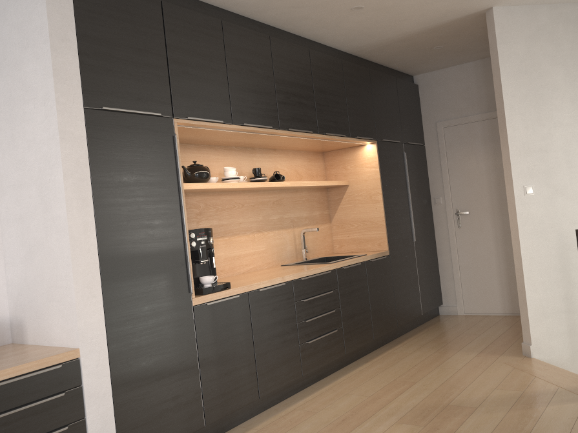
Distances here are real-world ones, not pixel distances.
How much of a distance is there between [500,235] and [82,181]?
458cm

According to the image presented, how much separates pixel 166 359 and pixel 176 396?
0.71ft

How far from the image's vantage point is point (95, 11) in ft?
9.56

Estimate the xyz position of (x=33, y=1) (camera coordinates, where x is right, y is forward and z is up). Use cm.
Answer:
(-124, 274, 104)

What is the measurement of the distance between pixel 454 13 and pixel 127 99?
2739mm

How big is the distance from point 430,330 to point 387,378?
5.20ft

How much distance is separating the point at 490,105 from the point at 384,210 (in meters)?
1.72

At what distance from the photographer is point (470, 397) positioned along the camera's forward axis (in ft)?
12.0

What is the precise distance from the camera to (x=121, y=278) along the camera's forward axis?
2903 millimetres

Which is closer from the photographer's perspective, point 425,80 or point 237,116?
point 237,116

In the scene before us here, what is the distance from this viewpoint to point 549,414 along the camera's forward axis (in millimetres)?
3241

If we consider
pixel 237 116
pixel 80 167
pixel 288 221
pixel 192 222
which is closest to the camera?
pixel 80 167

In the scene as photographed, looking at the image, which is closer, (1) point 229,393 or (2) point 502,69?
(1) point 229,393

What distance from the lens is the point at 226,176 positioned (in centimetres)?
427

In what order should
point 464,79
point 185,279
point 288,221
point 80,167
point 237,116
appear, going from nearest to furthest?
point 80,167, point 185,279, point 237,116, point 288,221, point 464,79

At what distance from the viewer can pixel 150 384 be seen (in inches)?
118

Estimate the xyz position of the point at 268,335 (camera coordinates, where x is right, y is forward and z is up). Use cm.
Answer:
(-13, 384, -80)

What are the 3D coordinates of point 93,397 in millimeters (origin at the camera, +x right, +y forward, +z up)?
(-924, 2708, -853)

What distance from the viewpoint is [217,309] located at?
345 centimetres

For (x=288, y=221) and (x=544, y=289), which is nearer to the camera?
(x=544, y=289)

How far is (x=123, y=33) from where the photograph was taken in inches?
120

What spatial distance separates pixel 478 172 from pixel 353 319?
2388 millimetres

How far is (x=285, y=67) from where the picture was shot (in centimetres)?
428
